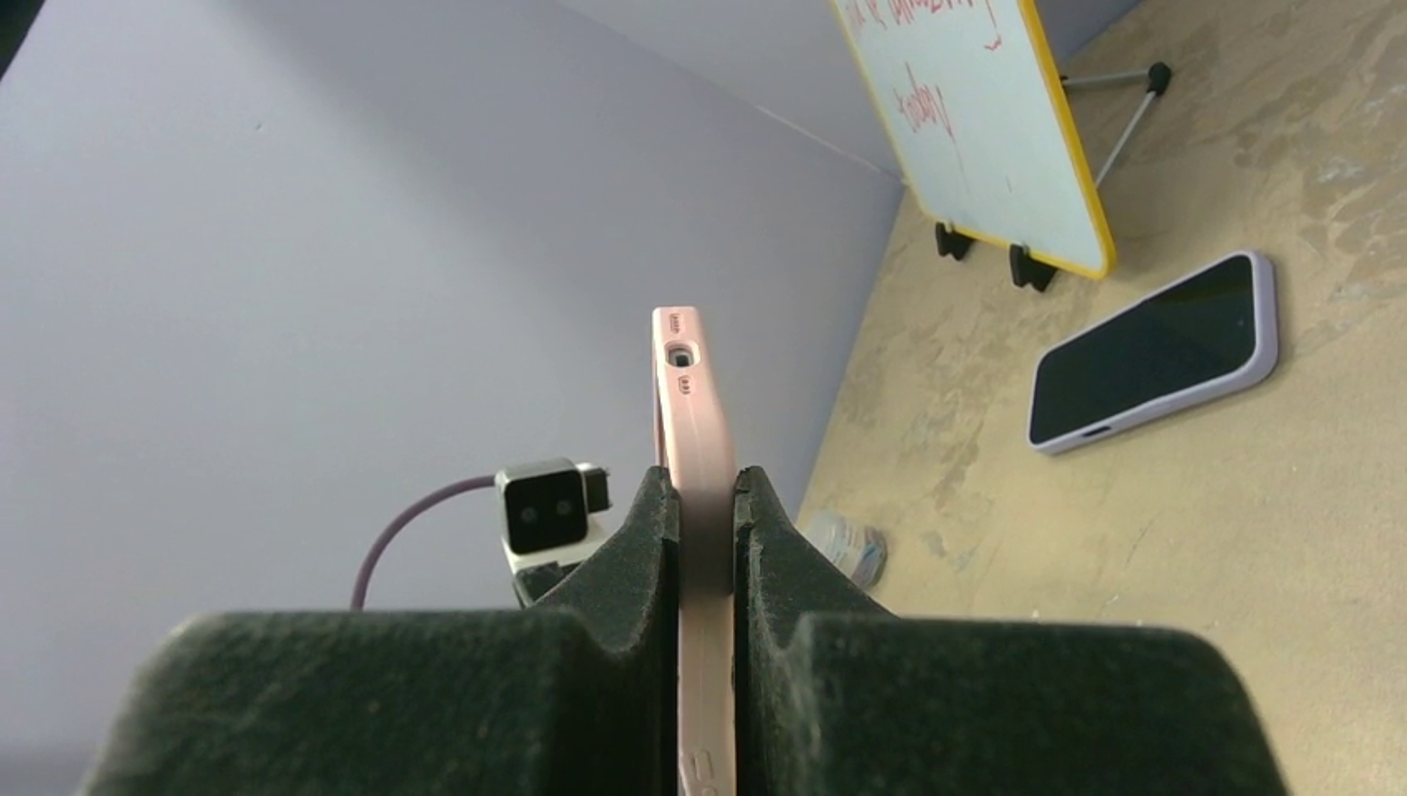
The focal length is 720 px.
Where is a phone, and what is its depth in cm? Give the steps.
Position in the image: (1185, 349)
Endpoints: (1028, 426), (1275, 302)
Span in pixels = sqrt((1275 - 1028)^2 + (426 - 302)^2) = 276 px
True span ≈ 15.0 cm
Depth = focal length * true span / span in pixels = 720 * 15.0 / 276 = 39.1 cm
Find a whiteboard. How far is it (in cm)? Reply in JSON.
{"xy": [954, 62], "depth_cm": 46.9}
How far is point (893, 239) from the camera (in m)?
0.857
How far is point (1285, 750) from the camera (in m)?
0.262
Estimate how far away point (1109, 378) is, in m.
0.408
